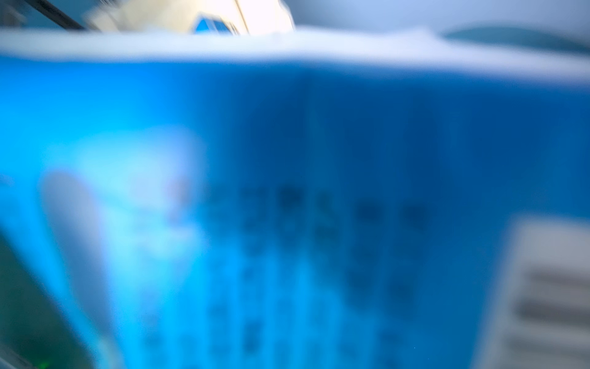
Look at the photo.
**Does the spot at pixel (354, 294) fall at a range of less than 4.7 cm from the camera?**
No.

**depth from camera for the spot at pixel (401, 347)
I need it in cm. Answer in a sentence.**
Measured from the camera, the spot at pixel (401, 347) is 7.2 cm away.

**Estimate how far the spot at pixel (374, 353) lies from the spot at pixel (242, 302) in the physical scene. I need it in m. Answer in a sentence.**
In the real scene, the spot at pixel (242, 302) and the spot at pixel (374, 353) are separated by 0.043 m, point to point.

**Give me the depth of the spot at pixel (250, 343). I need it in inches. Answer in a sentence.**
The z-distance from the camera to the spot at pixel (250, 343) is 2.7 in.

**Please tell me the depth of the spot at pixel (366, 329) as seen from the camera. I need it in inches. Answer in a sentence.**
Looking through the camera, the spot at pixel (366, 329) is about 2.6 in away.

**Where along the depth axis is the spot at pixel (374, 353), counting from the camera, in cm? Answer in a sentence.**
From where the picture was taken, the spot at pixel (374, 353) is about 6.2 cm away.

